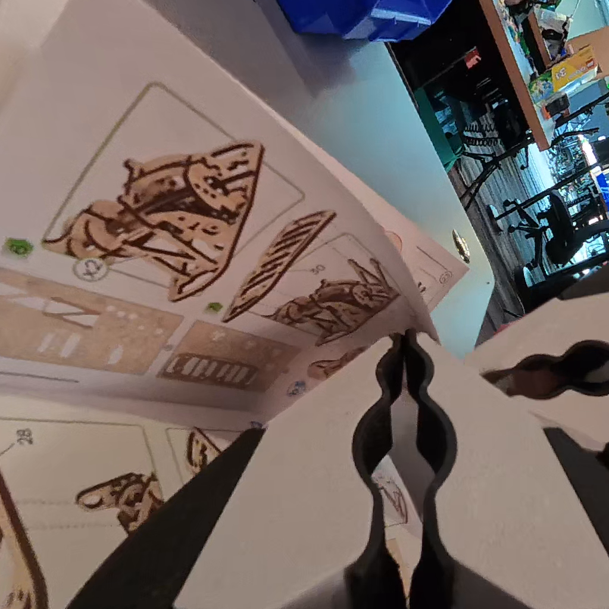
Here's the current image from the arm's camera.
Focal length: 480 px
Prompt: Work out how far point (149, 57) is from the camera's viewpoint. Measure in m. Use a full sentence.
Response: From the viewpoint of this photo, point (149, 57) is 0.092 metres away.

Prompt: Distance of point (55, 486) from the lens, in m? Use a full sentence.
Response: In this image, the depth of point (55, 486) is roughly 0.124 metres.

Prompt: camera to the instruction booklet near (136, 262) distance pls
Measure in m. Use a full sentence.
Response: The camera sees the instruction booklet near (136, 262) at a depth of 0.114 metres.

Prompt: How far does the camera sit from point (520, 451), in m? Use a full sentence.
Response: Seen from the camera, point (520, 451) lies at a depth of 0.081 metres.

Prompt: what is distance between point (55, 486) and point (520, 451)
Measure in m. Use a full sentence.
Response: As the crow flies, point (55, 486) to point (520, 451) is 0.108 metres.

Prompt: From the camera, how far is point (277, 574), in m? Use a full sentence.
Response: Point (277, 574) has a depth from the camera of 0.065 metres.

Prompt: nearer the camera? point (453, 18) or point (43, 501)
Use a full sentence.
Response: Between point (453, 18) and point (43, 501), the one more in the foreground is point (43, 501).

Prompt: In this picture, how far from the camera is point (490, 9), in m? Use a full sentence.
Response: From the viewpoint of this photo, point (490, 9) is 1.333 metres away.

